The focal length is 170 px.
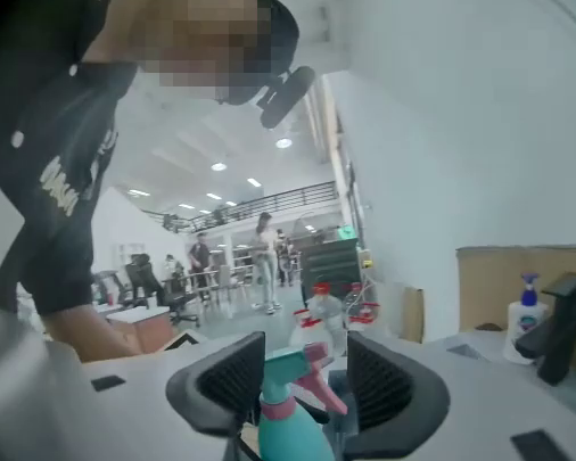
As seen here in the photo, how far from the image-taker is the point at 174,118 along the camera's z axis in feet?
5.291

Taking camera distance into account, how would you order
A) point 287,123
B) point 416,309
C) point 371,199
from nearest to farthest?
1. point 416,309
2. point 371,199
3. point 287,123

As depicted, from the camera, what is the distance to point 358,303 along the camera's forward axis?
1076 millimetres

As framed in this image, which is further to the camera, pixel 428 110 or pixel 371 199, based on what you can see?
pixel 371 199

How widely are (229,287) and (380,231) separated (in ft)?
10.039

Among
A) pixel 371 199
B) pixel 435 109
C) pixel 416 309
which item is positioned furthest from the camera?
pixel 371 199

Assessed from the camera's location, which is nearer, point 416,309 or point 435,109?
point 435,109

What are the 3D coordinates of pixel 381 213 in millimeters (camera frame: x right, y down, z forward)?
(859, -169, 1451)

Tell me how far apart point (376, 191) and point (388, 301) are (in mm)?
1005

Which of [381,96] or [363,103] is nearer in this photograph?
[381,96]

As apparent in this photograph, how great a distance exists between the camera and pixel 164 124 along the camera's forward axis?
1645mm

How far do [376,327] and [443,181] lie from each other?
0.768 metres

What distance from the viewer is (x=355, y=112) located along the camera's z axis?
1.486 m

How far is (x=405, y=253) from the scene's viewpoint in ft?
3.279

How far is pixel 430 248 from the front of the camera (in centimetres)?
67.0

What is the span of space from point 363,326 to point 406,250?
577 millimetres

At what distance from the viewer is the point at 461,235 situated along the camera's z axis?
1.436 feet

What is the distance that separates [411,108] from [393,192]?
23.65 inches

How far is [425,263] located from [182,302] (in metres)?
3.014

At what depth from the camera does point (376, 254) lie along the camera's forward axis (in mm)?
1916

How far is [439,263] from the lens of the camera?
1.947 feet

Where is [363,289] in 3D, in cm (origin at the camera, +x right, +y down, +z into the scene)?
(54.3, 42.6, 112.5)

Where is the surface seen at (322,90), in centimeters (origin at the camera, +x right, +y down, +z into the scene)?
(72.7, -329.2, 341.8)
